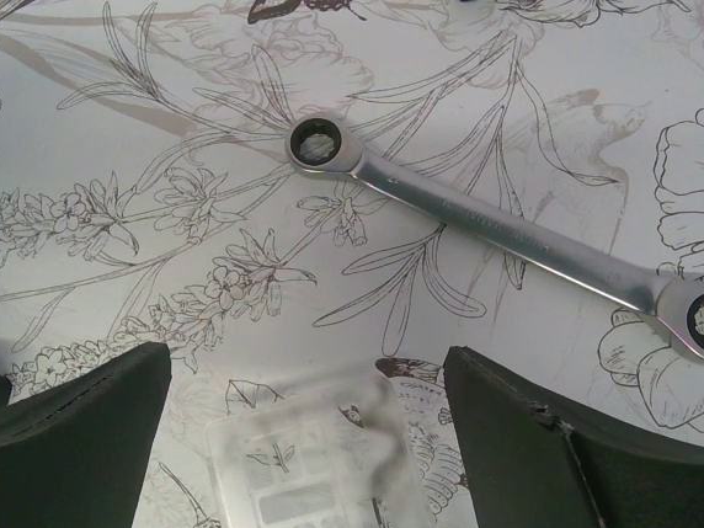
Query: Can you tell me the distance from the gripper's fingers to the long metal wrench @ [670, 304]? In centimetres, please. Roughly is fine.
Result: around 17 cm
